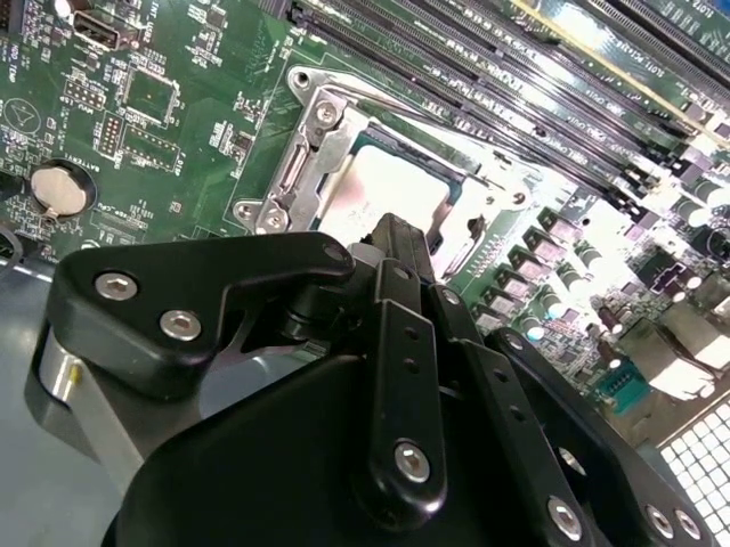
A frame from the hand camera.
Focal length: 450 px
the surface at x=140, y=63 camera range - 6 in
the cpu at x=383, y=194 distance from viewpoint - 7 in
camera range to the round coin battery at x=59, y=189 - 7 in
